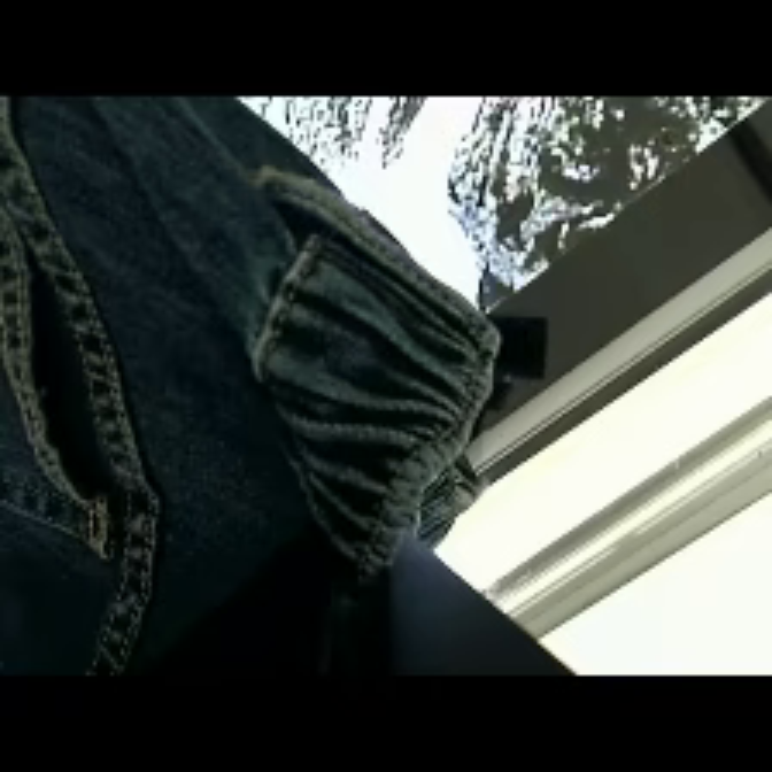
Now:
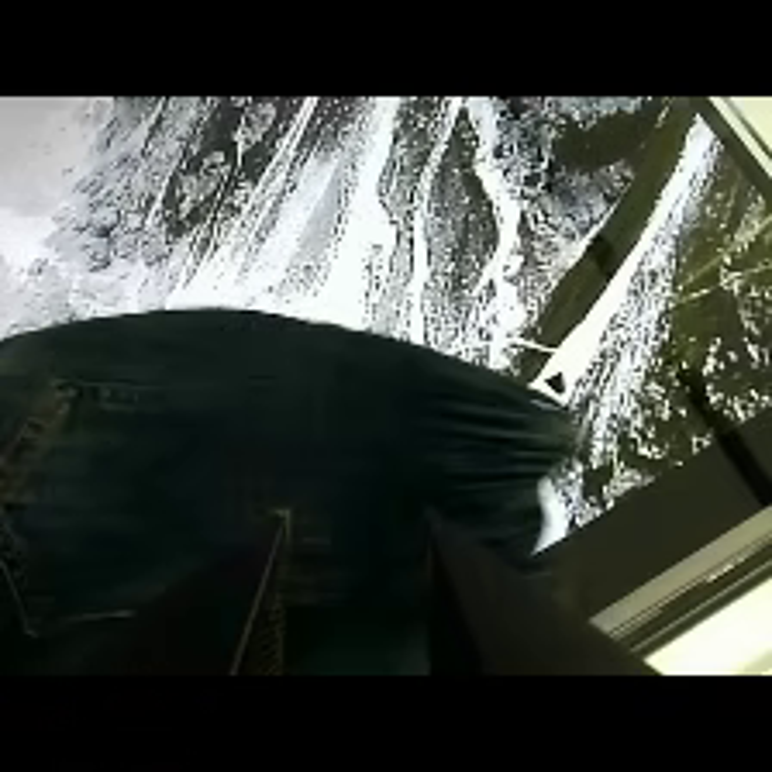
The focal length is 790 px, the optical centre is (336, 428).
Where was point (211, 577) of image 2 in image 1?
on the gripper
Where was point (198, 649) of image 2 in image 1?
on the gripper
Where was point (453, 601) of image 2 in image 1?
on the gripper
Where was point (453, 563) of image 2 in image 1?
on the gripper
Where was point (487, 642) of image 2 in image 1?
on the gripper
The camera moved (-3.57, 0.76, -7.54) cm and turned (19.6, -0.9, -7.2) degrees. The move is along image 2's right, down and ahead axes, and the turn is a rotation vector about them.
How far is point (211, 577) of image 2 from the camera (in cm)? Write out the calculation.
In image 1: it moves with the camera, so can't triangulate
Depth by eye ≈ 13.0 cm
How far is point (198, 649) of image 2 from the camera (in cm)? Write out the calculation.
In image 1: it moves with the camera, so can't triangulate
Depth by eye ≈ 10.7 cm
